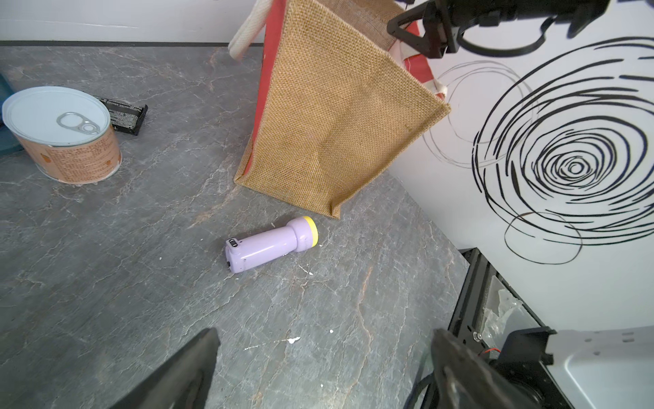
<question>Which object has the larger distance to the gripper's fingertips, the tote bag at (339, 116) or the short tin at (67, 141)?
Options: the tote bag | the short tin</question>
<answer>the short tin</answer>
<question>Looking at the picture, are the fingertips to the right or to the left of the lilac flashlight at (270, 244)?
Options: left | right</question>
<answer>right</answer>
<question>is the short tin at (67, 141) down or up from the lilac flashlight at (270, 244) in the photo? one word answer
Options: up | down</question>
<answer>up</answer>
